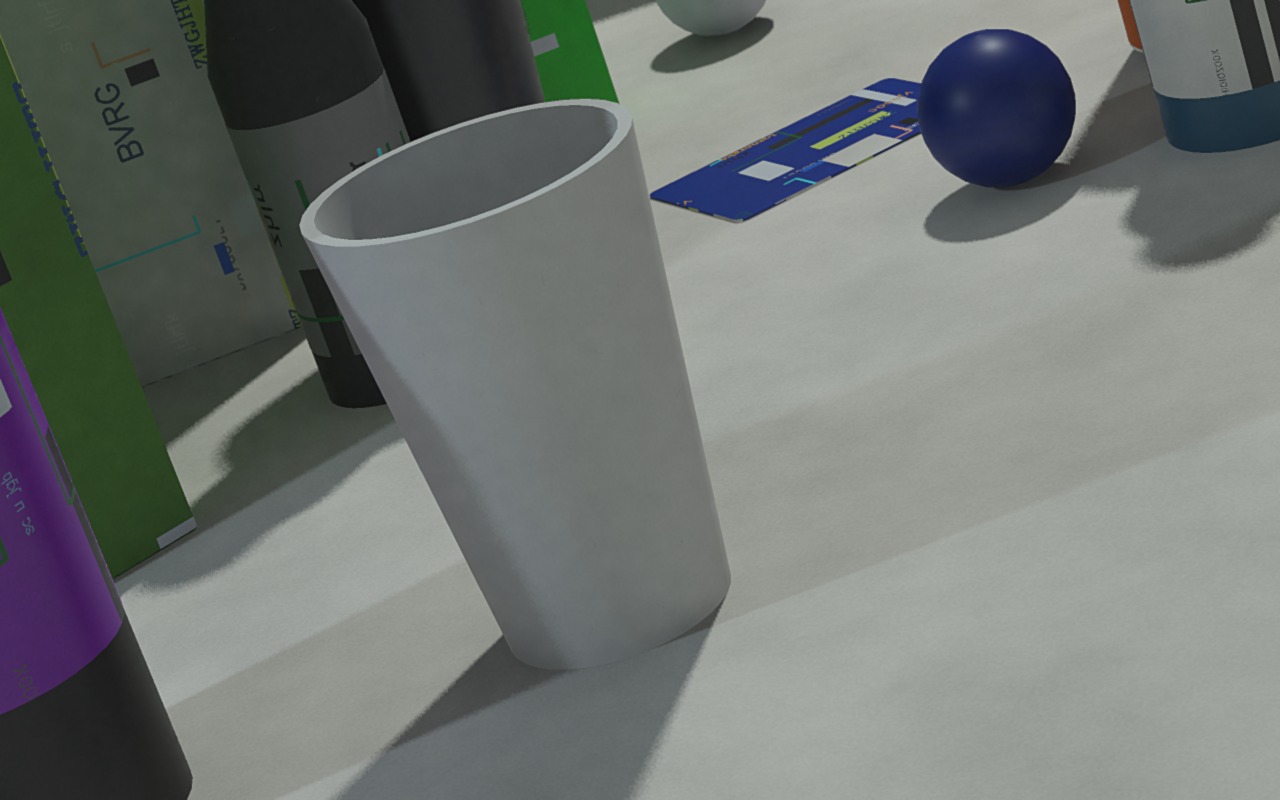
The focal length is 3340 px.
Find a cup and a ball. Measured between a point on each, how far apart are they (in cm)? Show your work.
Cup: pixel (536, 371), depth ~ 65.0 cm
Ball: pixel (996, 108), depth ~ 84.2 cm
Gap in the image plane ~ 12.9 cm
Depth gap = 84.2 - 65.0 = 19.2 cm
Total distance = sqrt(gap in the image plane**2 + depth gap**2) = sqrt(12.9**2 + 19.2**2) = 23.1 cm
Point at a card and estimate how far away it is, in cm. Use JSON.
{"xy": [800, 154], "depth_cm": 94.2}
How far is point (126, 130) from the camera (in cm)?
91.4
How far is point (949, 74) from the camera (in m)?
0.85
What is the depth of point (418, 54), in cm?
87.3
